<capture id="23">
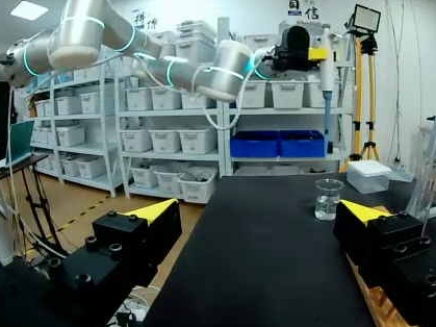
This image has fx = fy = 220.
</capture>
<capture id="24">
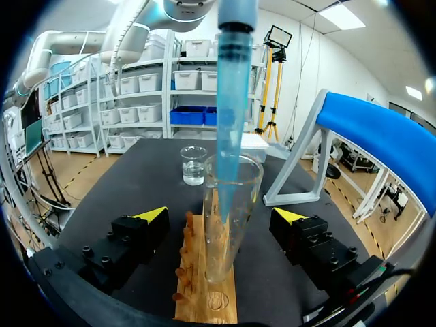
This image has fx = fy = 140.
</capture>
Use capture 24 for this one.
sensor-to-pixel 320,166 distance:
0.28 m
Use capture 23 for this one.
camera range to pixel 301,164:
2.23 m
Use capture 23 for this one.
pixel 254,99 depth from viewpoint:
1.76 m
